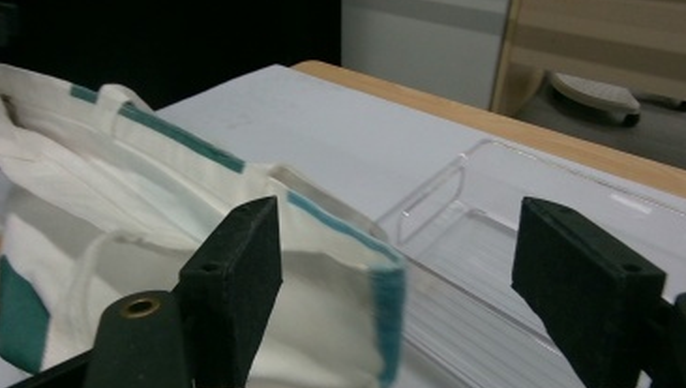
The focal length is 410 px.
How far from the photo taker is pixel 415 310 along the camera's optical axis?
0.29 meters

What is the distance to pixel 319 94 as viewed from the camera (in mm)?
591

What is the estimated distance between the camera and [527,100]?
5.891 ft

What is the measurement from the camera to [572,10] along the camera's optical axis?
1.20 m

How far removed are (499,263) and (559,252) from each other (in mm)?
259

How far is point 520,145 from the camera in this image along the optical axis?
1.535 feet

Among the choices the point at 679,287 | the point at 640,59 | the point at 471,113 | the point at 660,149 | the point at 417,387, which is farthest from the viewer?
the point at 660,149

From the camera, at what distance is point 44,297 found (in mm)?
276

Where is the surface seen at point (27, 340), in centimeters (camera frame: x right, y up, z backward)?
(-19.6, -9.1, -26.0)

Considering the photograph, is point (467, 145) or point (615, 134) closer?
point (467, 145)

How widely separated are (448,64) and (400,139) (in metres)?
1.21

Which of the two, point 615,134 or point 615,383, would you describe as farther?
point 615,134

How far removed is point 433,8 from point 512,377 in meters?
1.49

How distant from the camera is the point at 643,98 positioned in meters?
1.78

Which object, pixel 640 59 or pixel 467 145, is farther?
pixel 640 59

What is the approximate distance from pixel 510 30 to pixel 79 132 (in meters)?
1.37

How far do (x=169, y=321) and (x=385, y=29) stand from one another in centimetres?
175.6

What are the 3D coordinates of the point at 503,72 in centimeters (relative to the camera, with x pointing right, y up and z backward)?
(58.1, 44.1, -144.7)

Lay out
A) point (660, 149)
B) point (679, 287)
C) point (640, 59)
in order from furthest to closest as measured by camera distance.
point (660, 149) → point (640, 59) → point (679, 287)

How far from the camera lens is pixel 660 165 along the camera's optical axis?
451mm

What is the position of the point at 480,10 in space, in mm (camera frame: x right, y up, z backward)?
(475, 632, -1379)

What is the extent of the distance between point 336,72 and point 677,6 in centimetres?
102.2

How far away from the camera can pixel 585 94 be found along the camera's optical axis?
1.62 meters
